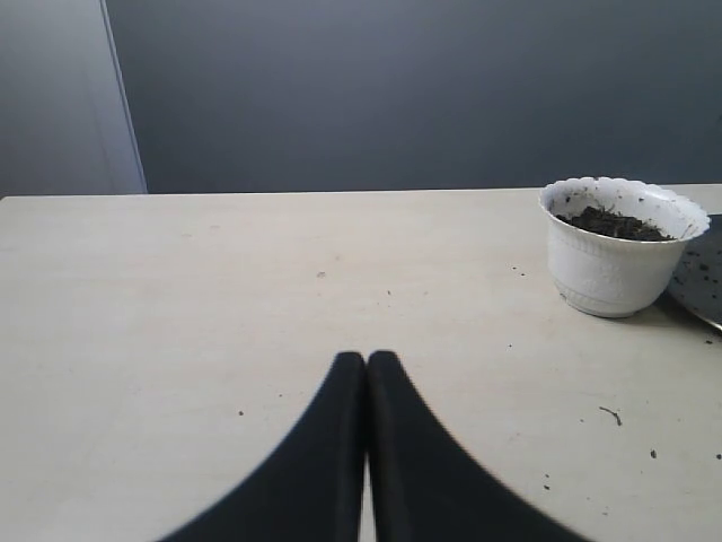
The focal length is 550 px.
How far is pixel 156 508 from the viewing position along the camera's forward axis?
1.058 feet

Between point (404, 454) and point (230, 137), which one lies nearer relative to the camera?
point (404, 454)

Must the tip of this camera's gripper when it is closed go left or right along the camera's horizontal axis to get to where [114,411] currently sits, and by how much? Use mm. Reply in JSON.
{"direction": "left", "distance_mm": 172}

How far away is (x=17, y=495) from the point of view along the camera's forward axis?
0.33 meters

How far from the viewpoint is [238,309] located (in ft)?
1.62

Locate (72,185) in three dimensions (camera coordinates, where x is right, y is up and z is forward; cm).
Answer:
(-53.7, 11.3, 105.2)

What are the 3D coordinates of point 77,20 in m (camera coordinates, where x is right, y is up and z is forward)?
(-0.462, 0.369, 0.921)

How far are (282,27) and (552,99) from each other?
0.49 meters

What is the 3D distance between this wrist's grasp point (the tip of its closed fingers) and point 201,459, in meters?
0.27

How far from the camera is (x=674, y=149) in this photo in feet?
3.38

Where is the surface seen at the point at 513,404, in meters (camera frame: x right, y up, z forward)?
(0.108, -0.111, 0.390)

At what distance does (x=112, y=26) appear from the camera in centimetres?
93.3

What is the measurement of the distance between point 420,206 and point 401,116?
1.218 feet

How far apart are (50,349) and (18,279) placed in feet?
0.44

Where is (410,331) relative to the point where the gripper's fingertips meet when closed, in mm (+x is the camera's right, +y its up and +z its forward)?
(41, -40, 345)

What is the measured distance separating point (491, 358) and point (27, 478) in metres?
0.32

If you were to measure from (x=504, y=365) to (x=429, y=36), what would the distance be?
2.208ft

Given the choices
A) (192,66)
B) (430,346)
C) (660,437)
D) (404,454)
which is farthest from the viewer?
(192,66)

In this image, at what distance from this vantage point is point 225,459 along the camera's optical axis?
0.35 meters

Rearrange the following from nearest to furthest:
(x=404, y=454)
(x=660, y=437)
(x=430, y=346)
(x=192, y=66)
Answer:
(x=404, y=454) → (x=660, y=437) → (x=430, y=346) → (x=192, y=66)

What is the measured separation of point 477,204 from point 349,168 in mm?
421

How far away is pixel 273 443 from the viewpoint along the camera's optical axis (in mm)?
358

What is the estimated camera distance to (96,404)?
397 mm

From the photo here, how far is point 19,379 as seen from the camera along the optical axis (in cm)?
42.0

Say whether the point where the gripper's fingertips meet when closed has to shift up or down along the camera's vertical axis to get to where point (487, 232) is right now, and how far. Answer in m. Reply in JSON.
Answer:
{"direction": "up", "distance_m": 0.047}

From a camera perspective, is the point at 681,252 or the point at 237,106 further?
the point at 237,106

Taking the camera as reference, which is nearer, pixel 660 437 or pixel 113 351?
pixel 660 437
